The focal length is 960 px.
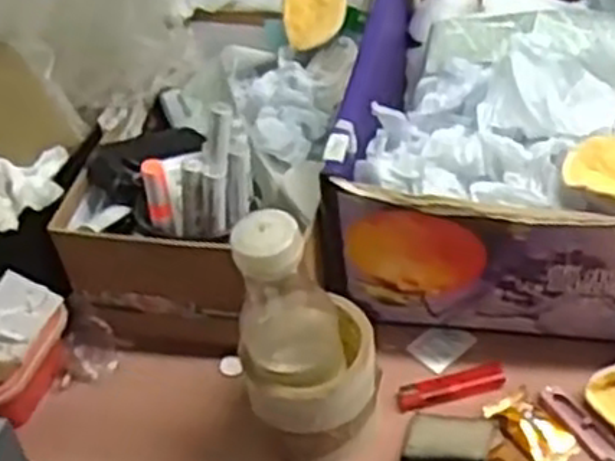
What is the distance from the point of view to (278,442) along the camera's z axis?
2.177 ft

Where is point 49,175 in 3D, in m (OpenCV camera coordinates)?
(-0.186, -0.040, 0.734)

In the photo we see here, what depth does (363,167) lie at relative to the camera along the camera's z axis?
670mm

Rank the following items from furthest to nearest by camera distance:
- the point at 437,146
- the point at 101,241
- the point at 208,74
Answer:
the point at 208,74 > the point at 101,241 > the point at 437,146

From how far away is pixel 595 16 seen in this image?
2.389ft

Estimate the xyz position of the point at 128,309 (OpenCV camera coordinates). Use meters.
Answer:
(-0.132, 0.059, 0.740)

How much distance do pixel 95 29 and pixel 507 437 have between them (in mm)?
437

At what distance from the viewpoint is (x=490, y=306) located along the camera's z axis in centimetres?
69.6

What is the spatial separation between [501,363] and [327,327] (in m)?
0.155

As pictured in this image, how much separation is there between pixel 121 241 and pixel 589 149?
1.128 feet

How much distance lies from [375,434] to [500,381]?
99 mm

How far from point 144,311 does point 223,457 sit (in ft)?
0.431

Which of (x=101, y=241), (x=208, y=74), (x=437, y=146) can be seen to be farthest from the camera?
(x=208, y=74)

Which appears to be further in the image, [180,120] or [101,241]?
[180,120]

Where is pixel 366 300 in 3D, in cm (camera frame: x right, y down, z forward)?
(4.5, 5.3, 72.7)

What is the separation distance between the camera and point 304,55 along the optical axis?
2.825 feet

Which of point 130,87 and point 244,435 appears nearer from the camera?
point 244,435

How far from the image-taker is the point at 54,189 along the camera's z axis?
731 millimetres

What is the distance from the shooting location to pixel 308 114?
79.3cm

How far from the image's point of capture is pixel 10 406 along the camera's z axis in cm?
72.3

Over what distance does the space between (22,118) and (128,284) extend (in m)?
0.147

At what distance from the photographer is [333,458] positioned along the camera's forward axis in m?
0.668

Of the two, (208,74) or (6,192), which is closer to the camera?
(6,192)
